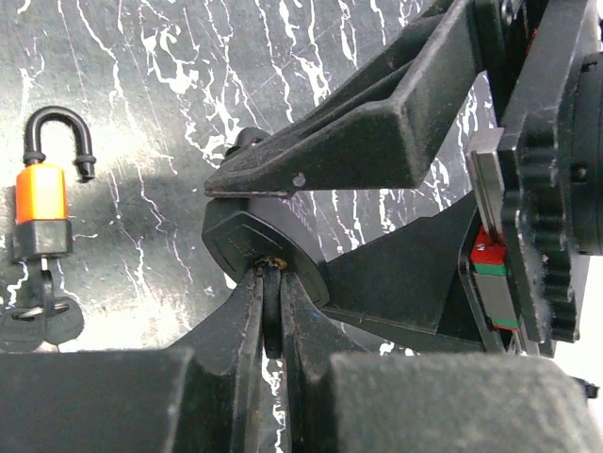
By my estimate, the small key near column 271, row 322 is 11.8 cm from the camera.
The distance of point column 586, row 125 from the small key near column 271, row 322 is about 9.4 cm.
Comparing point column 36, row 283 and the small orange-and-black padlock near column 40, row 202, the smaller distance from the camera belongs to the small orange-and-black padlock near column 40, row 202.
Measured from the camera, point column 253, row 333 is 8.9 cm away.
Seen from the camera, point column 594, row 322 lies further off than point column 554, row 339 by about 53.7 cm.
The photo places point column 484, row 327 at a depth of 12.0 cm.
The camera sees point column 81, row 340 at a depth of 22.2 cm.
